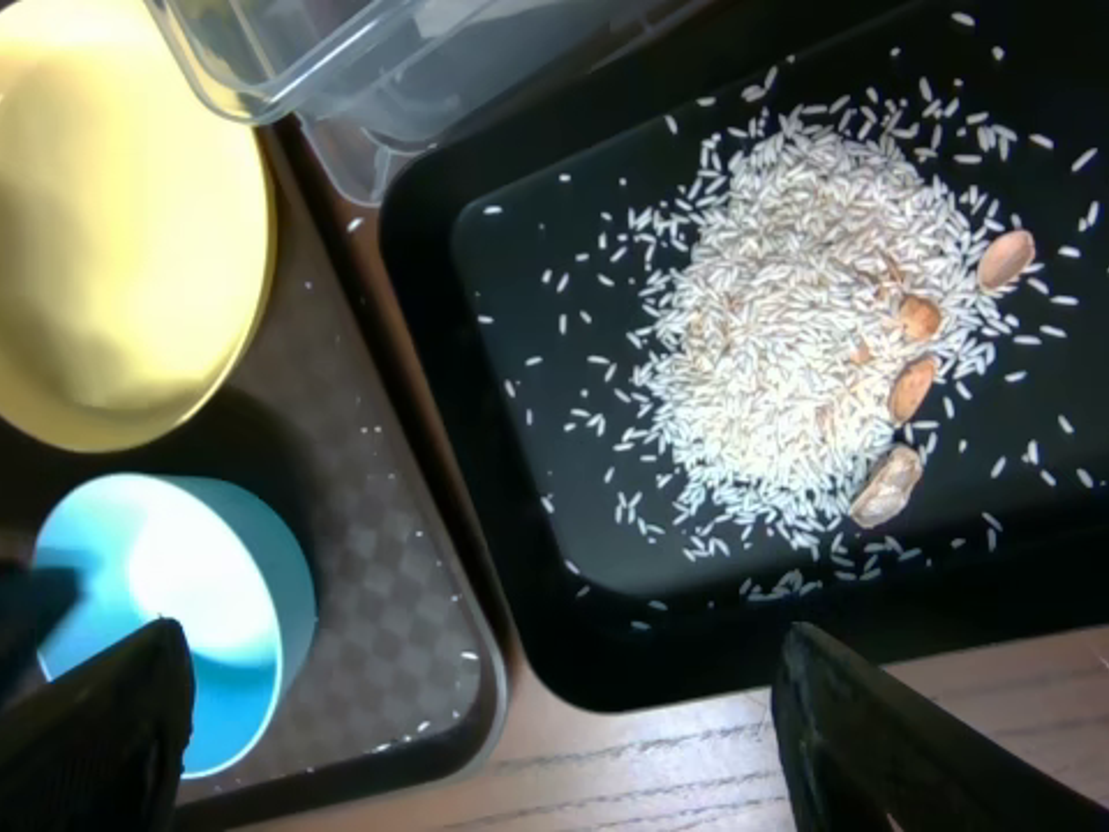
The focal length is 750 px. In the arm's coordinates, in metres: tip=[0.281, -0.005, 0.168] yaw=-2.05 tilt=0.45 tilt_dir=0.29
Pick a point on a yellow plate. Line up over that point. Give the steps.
Yellow plate: pixel (93, 223)
Spot straight below the gripper: (637, 459)
Offset right in the image ≈ -0.231 m
Offset up in the image ≈ 0.091 m
Image right, in the arm's axes = (cos(yaw), sin(yaw)) = (cos(-2.05), sin(-2.05)) = (-0.461, -0.887)
Image up, in the arm's axes = (-sin(yaw), cos(yaw)) = (0.887, -0.461)
Move = offset right * image right + offset up * image up = -0.231 * (-0.461, -0.887) + 0.091 * (0.887, -0.461) = (0.187, 0.163) m
Target = tip + move = (0.281, -0.005) + (0.187, 0.163) = (0.468, 0.158) m
Length of the move = sqrt(0.187^2 + 0.163^2) = 0.248 m
Lined up before the move (within 0.02 m)? 0.248 >= 0.02, so no
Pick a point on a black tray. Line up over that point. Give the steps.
Black tray: pixel (1105, 558)
Spot straight below the gripper: (637, 459)
Offset right in the image ≈ 0.135 m
Offset up in the image ≈ -0.020 m
Image right, in the arm's axes = (cos(yaw), sin(yaw)) = (cos(-2.05), sin(-2.05)) = (-0.461, -0.887)
Image up, in the arm's axes = (-sin(yaw), cos(yaw)) = (0.887, -0.461)
Move = offset right * image right + offset up * image up = 0.135 * (-0.461, -0.887) + (-0.020) * (0.887, -0.461) = (-0.080, -0.111) m
Target = tip + move = (0.281, -0.005) + (-0.080, -0.111) = (0.201, -0.116) m
Length of the move = sqrt((-0.080)^2 + (-0.111)^2) = 0.137 m
Lined up before the move (within 0.02 m)? 0.137 >= 0.02, so no
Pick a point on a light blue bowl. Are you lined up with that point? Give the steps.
Light blue bowl: pixel (181, 551)
Spot straight below the gripper: (637, 459)
Offset right in the image ≈ -0.184 m
Offset up in the image ≈ -0.047 m
Image right, in the arm's axes = (cos(yaw), sin(yaw)) = (cos(-2.05), sin(-2.05)) = (-0.461, -0.887)
Image up, in the arm's axes = (-sin(yaw), cos(yaw)) = (0.887, -0.461)
Move = offset right * image right + offset up * image up = -0.184 * (-0.461, -0.887) + (-0.047) * (0.887, -0.461) = (0.043, 0.185) m
Target = tip + move = (0.281, -0.005) + (0.043, 0.185) = (0.324, 0.180) m
Length of the move = sqrt(0.043^2 + 0.185^2) = 0.190 m
Lined up (within 0.02 m)? 0.190 >= 0.02, so no
